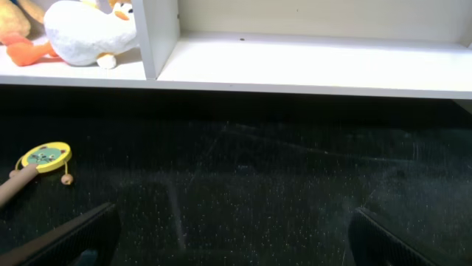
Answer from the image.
Operator: Poking the rattle drum located at (40, 160) so it moves away from the image's vertical centre line: right or left side?
Robot: right
Operator: Is the divider located at (159, 37)'s pixel column index in the image lower than the white duck located at (88, 33)'s?
Robot: no
Operator: Put a dot at the midpoint of the white duck located at (88, 33) and the divider located at (159, 37): is the divider located at (159, 37) to the dot's right or left?
Robot: right
Operator: Ranking the objects by how close they appear to the image's bottom edge, closest first, does the white duck located at (88, 33) rank above the rattle drum located at (40, 160)?
Robot: no
Operator: Trimming the picture strip by strip from its bottom, does the white duck located at (88, 33) survive longer than the rattle drum located at (40, 160)?
Robot: yes
